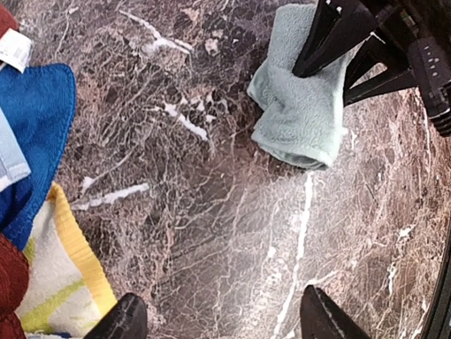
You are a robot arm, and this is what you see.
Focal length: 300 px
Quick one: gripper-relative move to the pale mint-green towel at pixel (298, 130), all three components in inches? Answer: Right: 1.9 in, up: 0.7 in, forward: 4.6 in
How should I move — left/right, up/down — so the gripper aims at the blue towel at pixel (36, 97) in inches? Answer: Left: 5.1 in, up: 1.7 in
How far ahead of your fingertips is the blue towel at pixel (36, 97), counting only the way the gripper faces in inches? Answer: Roughly 4.7 in
